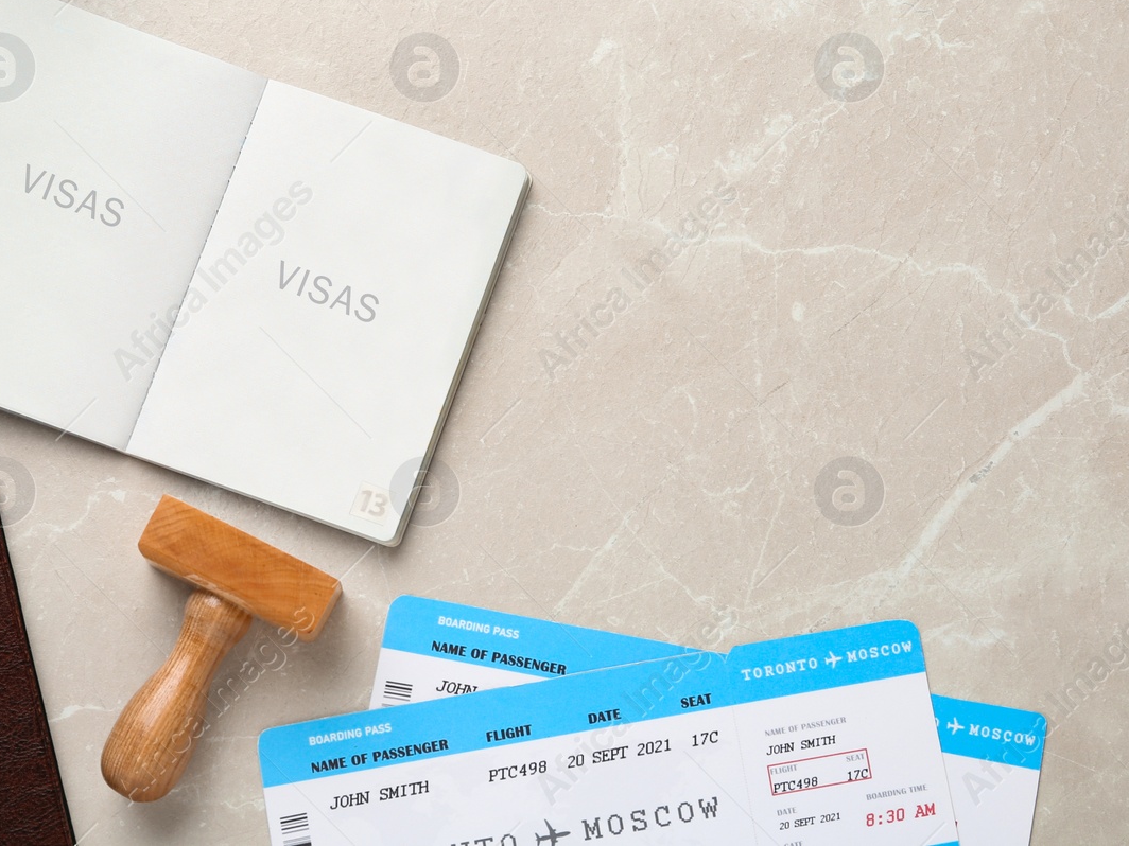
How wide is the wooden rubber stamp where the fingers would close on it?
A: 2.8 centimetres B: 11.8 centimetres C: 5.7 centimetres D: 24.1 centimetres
C: 5.7 centimetres
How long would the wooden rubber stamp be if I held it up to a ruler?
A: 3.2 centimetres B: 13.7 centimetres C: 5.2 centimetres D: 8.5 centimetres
D: 8.5 centimetres
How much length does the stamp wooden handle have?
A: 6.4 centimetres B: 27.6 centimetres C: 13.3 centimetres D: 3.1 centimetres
A: 6.4 centimetres
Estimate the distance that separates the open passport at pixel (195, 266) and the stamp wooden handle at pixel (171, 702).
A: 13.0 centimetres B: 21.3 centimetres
A: 13.0 centimetres
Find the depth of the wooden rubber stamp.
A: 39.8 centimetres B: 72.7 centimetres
A: 39.8 centimetres
